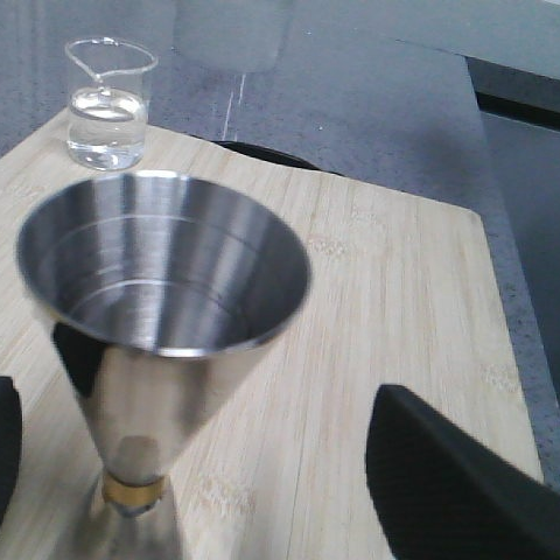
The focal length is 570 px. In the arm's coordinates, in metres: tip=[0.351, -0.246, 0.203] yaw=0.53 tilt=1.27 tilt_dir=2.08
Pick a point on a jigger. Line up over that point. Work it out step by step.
Jigger: at (167, 279)
Where the gripper would land: (178, 518)
Gap right in the picture ≈ -0.009 m
Gap up in the picture ≈ 0.019 m
Picture right, in the arm's axes = (cos(yaw), sin(yaw)) = (cos(0.53), sin(0.53)) = (0.863, 0.506)
Picture up, in the arm's axes = (-sin(yaw), cos(yaw)) = (-0.506, 0.863)
Move = gap right × picture right + gap up × picture up = -0.009 × (0.863, 0.506) + 0.019 × (-0.506, 0.863) = (-0.017, 0.012) m
Goal = tip + move = (0.351, -0.246) + (-0.017, 0.012) = (0.334, -0.234) m
Distance to move = √((-0.017)² + 0.012²) = 0.021 m
Lined up to begin with (within 0.02 m)? 0.021 ≥ 0.02, so no
